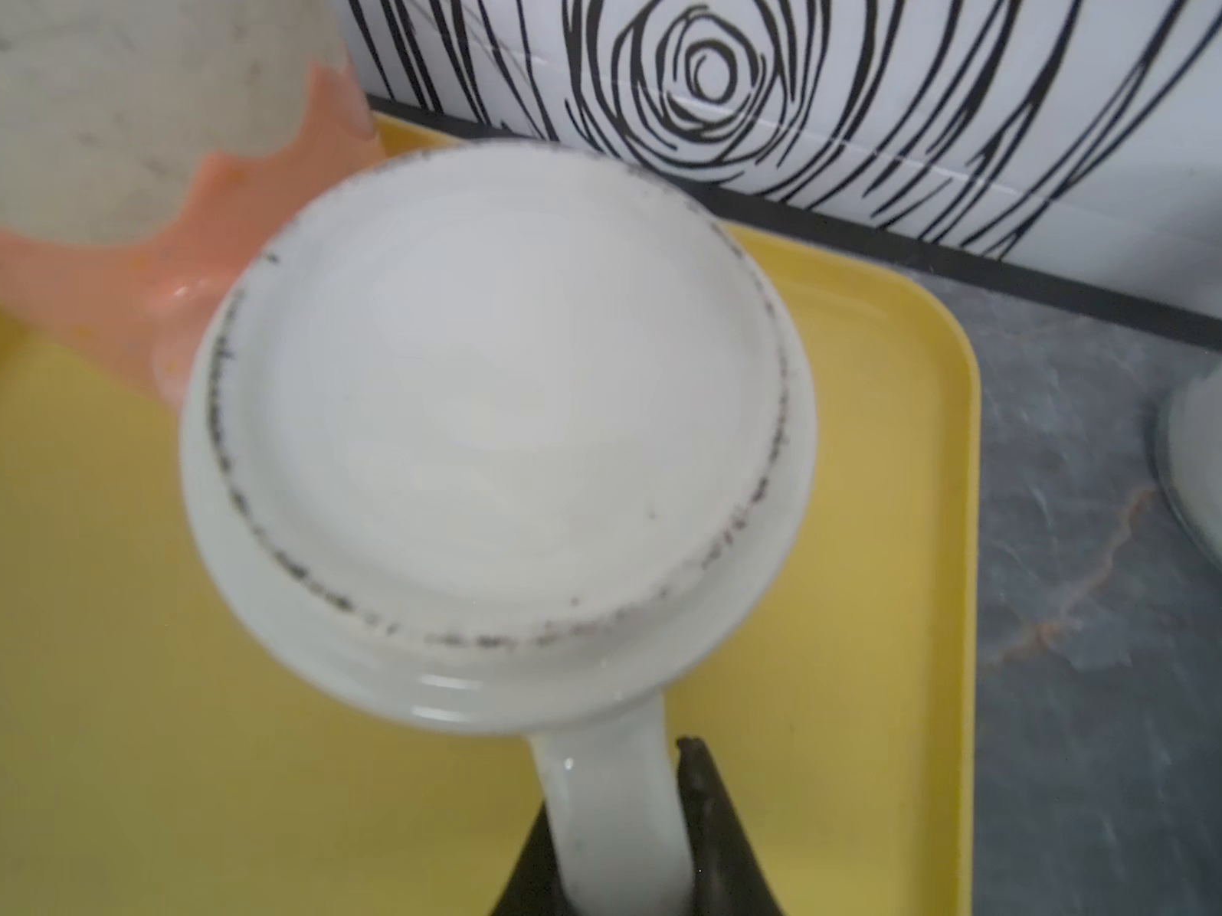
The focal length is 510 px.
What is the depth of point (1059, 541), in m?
0.16
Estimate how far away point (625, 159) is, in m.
0.23
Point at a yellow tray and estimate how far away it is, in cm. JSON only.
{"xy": [67, 717], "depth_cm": 11.4}
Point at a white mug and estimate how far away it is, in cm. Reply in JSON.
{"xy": [496, 397], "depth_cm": 6.2}
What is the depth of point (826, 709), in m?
0.13
